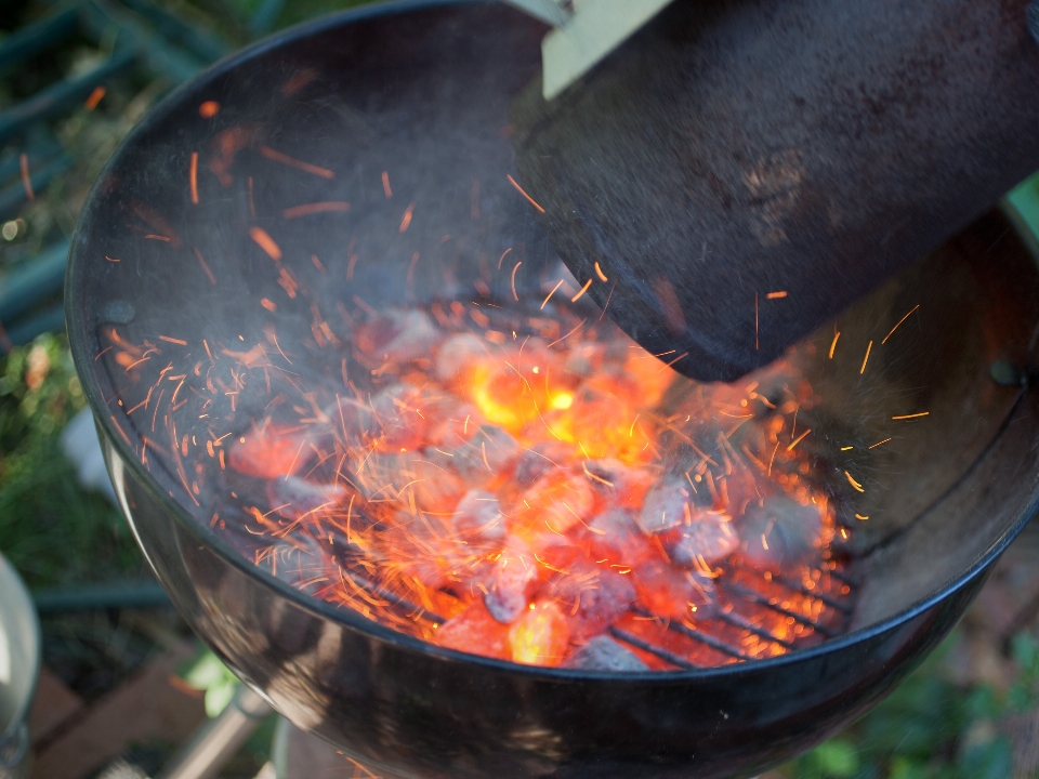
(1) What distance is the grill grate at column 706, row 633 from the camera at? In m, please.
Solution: ~0.831 metres
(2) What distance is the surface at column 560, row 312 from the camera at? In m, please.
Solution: ~1.034 metres
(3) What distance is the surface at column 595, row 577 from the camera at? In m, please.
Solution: ~0.820 metres
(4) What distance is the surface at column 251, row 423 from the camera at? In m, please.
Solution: ~0.896 metres
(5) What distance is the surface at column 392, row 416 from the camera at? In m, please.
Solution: ~0.903 metres
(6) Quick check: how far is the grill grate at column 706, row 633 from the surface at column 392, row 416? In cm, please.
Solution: ~24.6 centimetres
